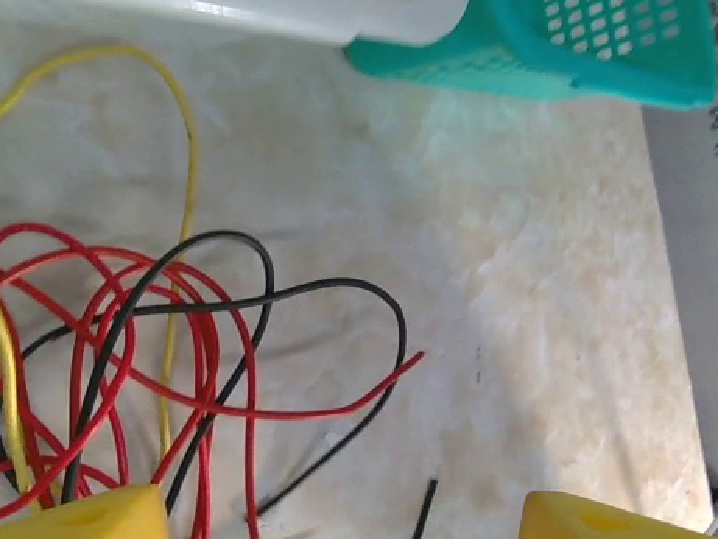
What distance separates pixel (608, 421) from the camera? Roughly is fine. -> About 45cm from the camera.
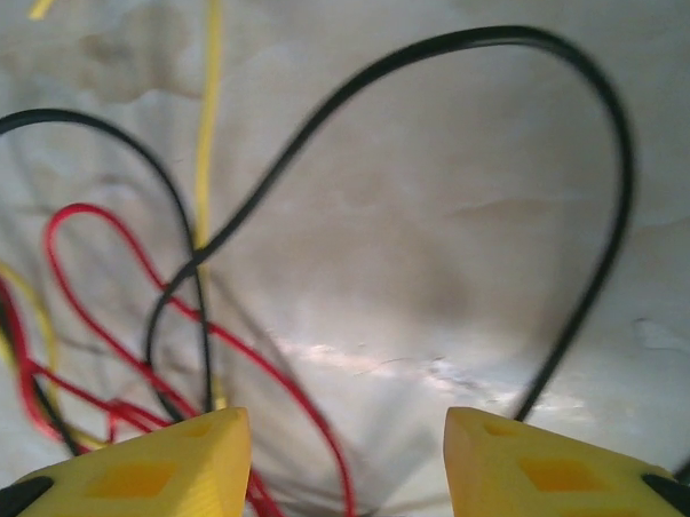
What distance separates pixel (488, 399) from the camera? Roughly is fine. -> About 12cm from the camera.
